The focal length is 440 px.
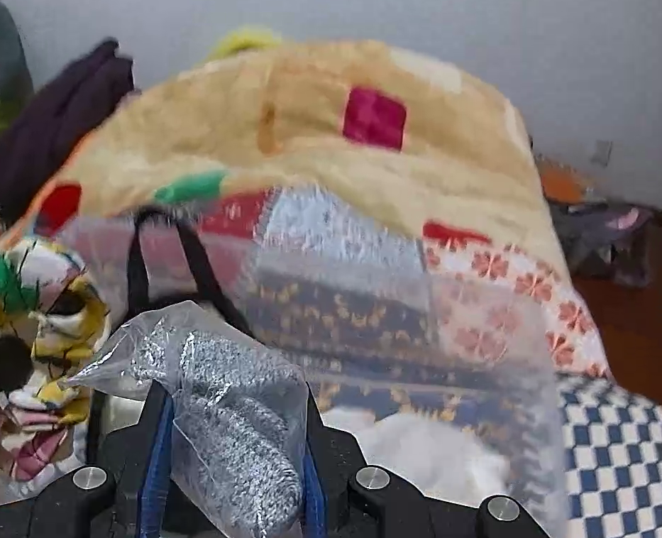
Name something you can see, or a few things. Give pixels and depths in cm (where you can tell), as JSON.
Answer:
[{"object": "clear plastic bag", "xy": [230, 423]}, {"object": "black strap", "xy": [166, 260], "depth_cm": 21.6}]

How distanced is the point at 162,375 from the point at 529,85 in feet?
5.039

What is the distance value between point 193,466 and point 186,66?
151.8cm

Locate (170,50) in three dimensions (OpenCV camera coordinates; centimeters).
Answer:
(-50.8, -76.1, 130.2)

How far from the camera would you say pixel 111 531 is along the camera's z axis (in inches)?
2.33

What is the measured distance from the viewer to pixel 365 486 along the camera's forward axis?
7.8cm

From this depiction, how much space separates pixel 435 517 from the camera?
7.4 cm

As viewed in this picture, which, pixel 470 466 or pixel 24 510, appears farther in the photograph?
pixel 470 466

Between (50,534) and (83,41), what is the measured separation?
1.705 m

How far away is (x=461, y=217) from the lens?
1.652 ft

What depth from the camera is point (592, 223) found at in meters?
1.119

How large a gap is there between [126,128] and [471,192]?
0.531 meters

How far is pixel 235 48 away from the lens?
1287 mm

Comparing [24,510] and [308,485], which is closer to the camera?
[24,510]

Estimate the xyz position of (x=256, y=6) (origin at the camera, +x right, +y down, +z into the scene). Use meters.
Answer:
(-0.189, -0.837, 1.205)

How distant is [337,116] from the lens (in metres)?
0.580

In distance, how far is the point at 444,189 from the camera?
0.535 metres

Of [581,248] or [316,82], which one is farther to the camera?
[581,248]
